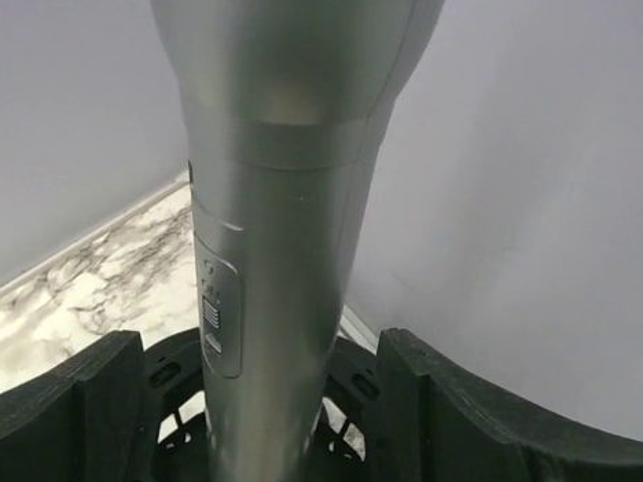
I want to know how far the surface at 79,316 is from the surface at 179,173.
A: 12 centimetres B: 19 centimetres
B
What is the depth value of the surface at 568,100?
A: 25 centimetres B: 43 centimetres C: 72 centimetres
A
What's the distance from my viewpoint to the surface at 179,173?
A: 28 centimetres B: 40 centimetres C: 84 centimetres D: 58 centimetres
D
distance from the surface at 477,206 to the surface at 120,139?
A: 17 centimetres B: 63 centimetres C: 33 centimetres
C
